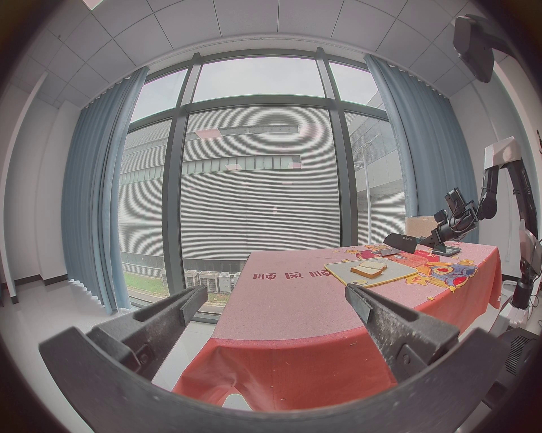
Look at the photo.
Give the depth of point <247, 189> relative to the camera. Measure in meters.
Approximately 1.19 meters.
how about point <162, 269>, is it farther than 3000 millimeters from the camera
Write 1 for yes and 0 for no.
0
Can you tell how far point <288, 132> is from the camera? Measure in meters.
Approximately 1.20 meters.
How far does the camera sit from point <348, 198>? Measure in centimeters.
Approximately 107 centimeters.
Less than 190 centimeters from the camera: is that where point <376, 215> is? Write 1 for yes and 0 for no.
1
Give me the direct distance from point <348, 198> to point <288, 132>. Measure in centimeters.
Approximately 76 centimeters.
